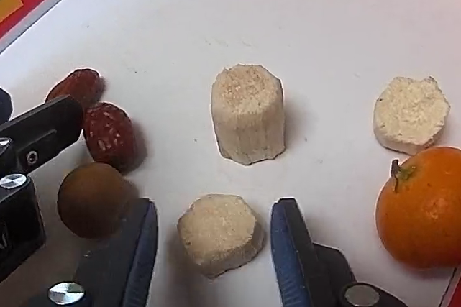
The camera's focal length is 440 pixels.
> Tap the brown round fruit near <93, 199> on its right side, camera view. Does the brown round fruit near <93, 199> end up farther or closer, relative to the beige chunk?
Farther.
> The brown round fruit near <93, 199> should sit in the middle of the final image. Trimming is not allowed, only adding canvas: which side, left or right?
Left.
